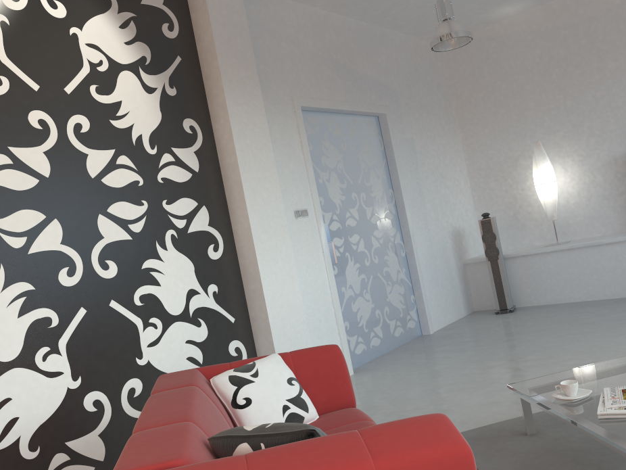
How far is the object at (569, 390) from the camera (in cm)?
275.7
